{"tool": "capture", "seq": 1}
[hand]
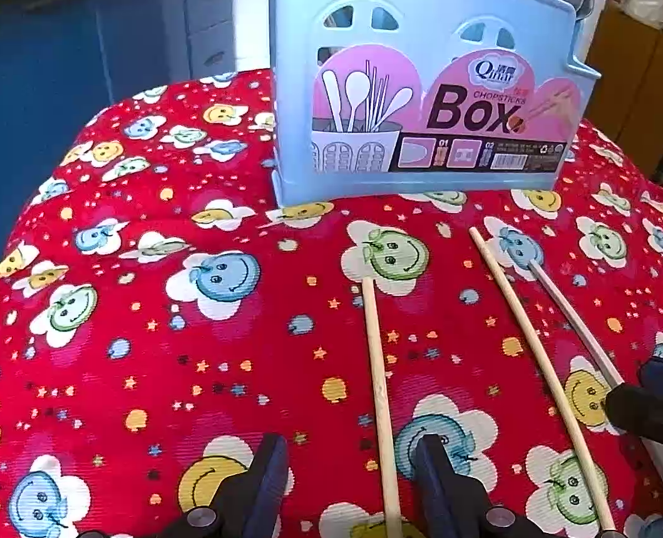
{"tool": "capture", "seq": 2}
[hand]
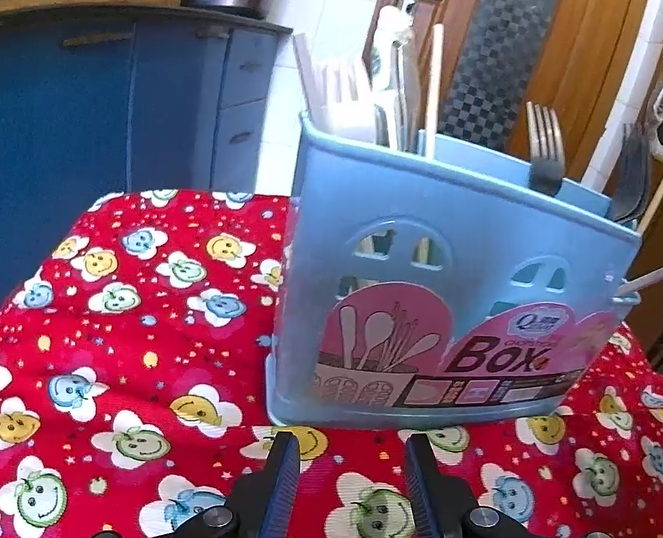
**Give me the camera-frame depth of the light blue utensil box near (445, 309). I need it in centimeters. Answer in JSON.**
{"answer_cm": 13.9}

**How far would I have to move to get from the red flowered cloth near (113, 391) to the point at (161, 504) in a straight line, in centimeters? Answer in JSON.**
{"answer_cm": 7.9}

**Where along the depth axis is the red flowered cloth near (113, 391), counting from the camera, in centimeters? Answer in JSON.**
{"answer_cm": 17.4}

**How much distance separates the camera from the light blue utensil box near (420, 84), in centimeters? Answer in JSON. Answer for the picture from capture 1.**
{"answer_cm": 16.4}

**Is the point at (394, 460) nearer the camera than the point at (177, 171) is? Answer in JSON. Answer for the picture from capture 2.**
{"answer": true}

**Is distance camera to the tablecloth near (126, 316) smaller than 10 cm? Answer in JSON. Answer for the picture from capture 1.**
{"answer": false}

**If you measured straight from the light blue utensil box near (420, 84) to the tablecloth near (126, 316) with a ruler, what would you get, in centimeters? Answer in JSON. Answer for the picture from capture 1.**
{"answer_cm": 16.4}

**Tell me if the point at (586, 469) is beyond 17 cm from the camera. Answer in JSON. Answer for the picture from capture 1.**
{"answer": false}

